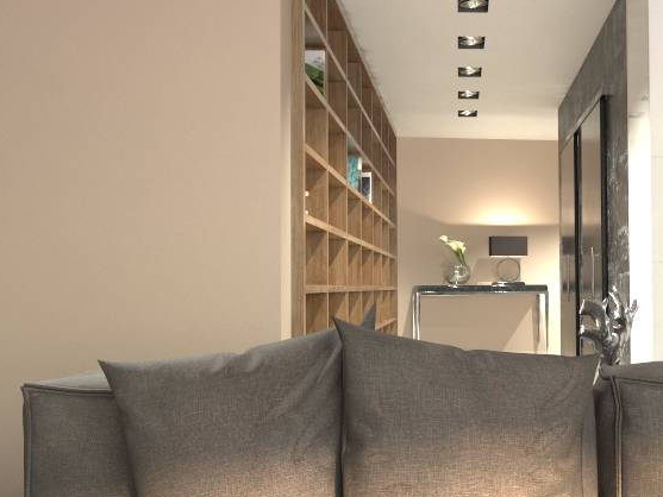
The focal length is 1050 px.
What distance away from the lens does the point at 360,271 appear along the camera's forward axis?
24.2 feet

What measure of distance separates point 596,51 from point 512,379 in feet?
17.8

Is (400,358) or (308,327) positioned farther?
(308,327)

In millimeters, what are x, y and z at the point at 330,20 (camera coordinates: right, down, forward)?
(1, -1343, 6296)

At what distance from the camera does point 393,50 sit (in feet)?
24.1

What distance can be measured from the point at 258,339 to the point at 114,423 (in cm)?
237

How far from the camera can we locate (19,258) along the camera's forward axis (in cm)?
447

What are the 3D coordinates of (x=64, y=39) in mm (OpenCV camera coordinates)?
(-1042, -836, 4481)

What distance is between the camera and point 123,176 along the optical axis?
4.43 meters

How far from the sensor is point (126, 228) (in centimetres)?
442

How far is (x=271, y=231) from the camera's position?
14.3 ft

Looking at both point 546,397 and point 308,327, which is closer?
point 546,397

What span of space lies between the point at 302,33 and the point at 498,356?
3.10 metres

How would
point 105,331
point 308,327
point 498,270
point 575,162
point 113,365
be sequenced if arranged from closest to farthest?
point 113,365
point 105,331
point 308,327
point 575,162
point 498,270

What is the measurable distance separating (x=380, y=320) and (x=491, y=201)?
2.94 metres

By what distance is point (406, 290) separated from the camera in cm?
1148

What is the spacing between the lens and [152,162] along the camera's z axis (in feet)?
14.5

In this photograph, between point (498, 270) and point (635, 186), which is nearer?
point (635, 186)

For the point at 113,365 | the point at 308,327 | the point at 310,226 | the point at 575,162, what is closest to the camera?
the point at 113,365

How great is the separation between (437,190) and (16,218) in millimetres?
7464

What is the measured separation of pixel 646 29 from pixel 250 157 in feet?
6.68

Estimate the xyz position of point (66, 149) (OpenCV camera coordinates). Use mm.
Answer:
(-1035, -396, 4467)

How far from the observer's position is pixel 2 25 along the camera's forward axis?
4.52m
